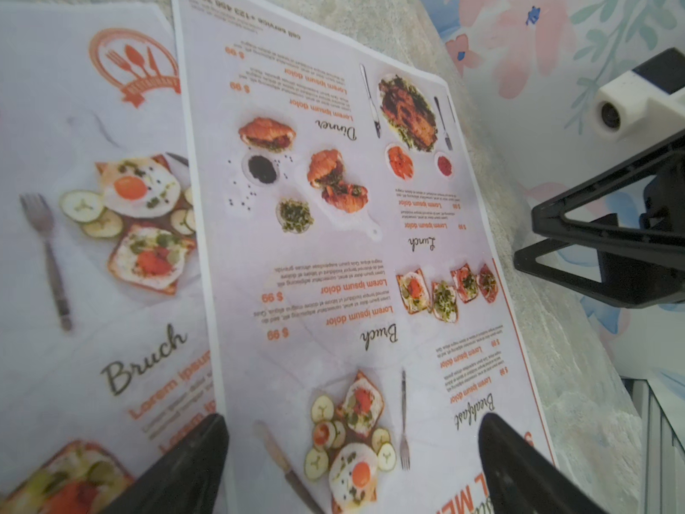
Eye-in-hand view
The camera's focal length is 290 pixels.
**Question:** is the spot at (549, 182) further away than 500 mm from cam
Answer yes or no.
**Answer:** No.

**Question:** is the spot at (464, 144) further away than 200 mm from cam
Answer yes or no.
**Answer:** Yes.

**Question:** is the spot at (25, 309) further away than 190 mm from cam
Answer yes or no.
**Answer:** No.

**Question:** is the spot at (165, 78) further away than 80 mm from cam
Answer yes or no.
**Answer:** Yes.

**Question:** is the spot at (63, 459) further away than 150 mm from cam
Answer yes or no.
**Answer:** No.

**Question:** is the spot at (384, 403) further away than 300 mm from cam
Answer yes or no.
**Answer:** No.

